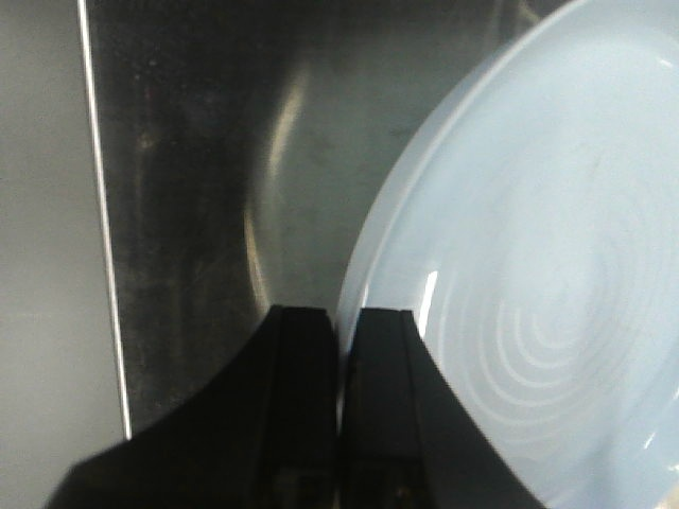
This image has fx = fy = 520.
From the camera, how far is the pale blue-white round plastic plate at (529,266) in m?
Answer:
0.151 m
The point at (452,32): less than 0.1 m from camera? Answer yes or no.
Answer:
No
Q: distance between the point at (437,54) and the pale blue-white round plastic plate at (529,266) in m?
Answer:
0.097 m
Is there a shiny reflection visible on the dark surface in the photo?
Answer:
Yes, the dark surface shows a shiny reflection.
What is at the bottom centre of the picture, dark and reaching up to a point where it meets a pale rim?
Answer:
black gripper fingers
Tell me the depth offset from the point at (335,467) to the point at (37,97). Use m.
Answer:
0.769 m
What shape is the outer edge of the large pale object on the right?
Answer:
curved, as if round
